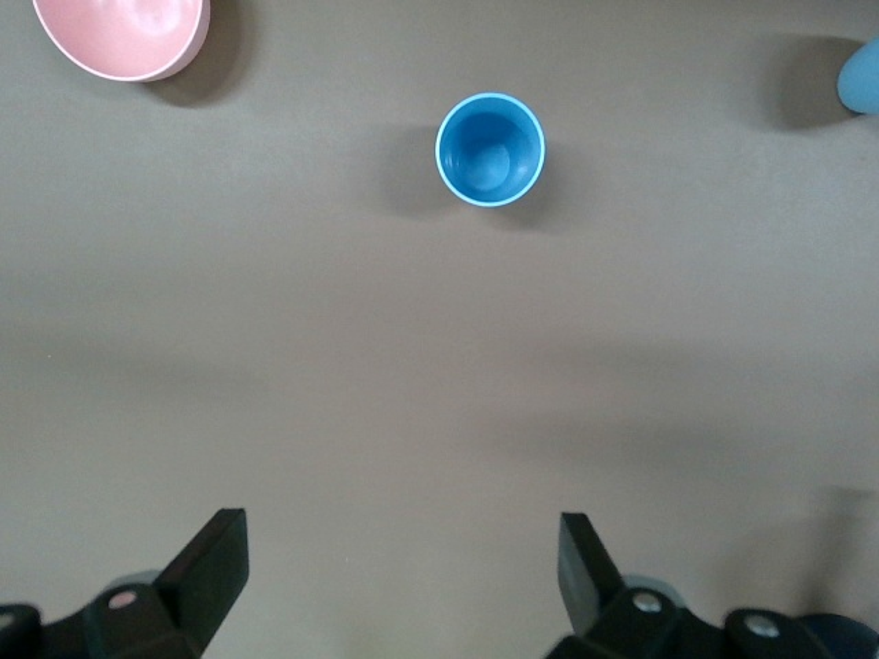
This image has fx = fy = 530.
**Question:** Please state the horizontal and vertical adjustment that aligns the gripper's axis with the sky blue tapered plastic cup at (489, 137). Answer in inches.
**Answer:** Right 2.2 inches, up 7.6 inches

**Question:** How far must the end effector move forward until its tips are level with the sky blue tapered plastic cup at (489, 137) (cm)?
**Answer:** 32.5 centimetres

